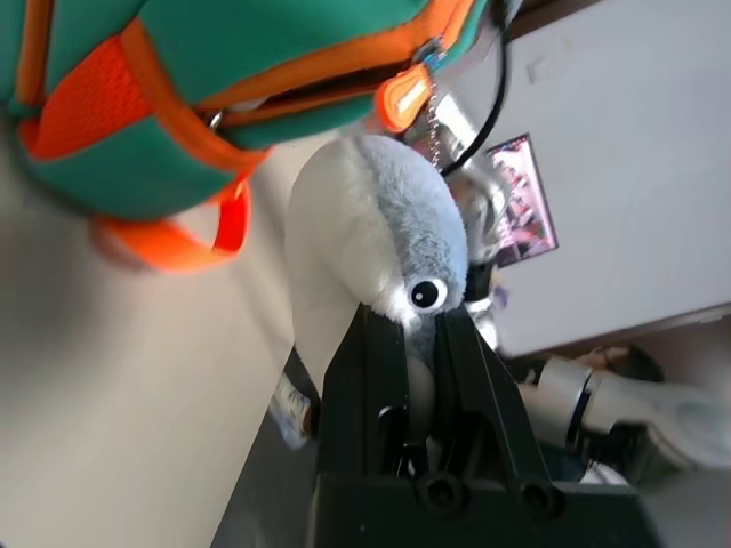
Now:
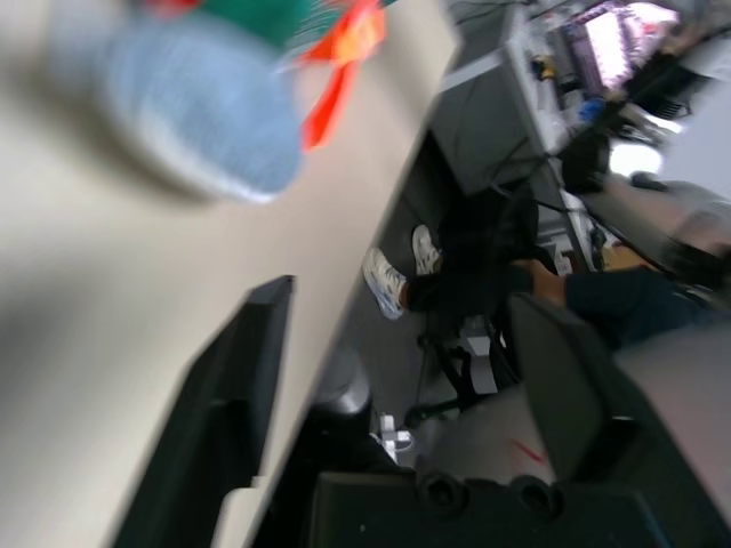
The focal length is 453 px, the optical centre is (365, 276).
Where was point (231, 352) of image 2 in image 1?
on the gripper
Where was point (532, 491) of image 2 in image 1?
on the gripper
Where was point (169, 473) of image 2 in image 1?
on the gripper
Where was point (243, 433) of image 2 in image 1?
on the gripper
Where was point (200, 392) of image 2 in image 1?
on the gripper
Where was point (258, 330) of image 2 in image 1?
on the gripper
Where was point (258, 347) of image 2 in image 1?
on the gripper
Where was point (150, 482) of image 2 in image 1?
on the gripper
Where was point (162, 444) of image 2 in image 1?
on the gripper
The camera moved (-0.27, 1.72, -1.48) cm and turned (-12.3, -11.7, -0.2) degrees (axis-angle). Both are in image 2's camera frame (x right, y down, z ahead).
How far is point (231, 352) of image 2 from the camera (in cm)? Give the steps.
Same point in image 1: it moves with the camera, so can't triangulate
Depth by eye ~ 8.7 cm
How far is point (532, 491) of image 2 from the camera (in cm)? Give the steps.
Same point in image 1: it moves with the camera, so can't triangulate
Depth by eye ~ 6.3 cm
